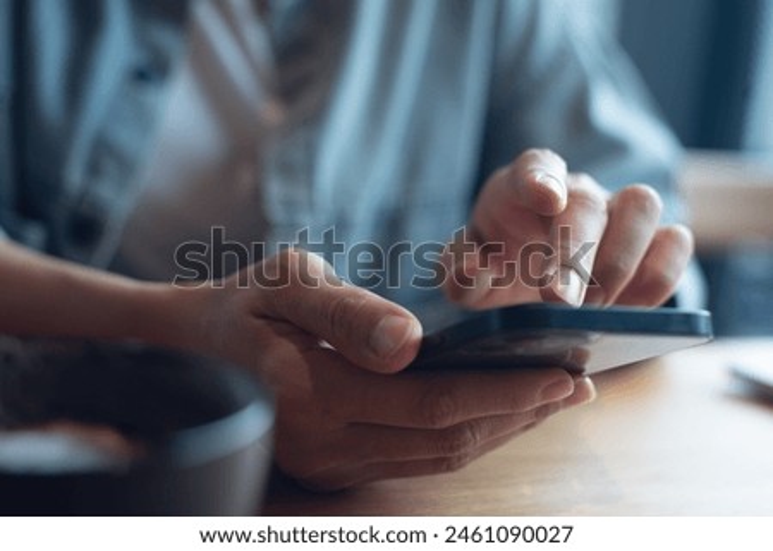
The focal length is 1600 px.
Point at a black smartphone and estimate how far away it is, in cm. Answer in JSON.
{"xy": [562, 339], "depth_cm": 63.7}
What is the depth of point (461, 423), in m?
0.725
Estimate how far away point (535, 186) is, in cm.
82.8
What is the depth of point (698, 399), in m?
0.881
